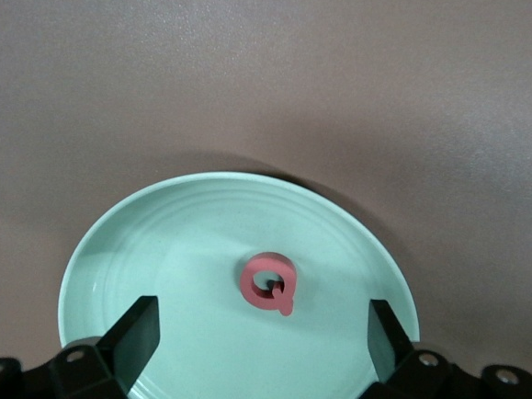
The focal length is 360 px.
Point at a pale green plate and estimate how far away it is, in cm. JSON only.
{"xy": [178, 240], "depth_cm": 20.5}
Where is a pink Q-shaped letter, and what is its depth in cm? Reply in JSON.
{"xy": [277, 298], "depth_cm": 20.3}
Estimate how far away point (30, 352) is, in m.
0.241
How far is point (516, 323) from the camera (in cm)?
21.0
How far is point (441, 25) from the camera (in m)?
0.172
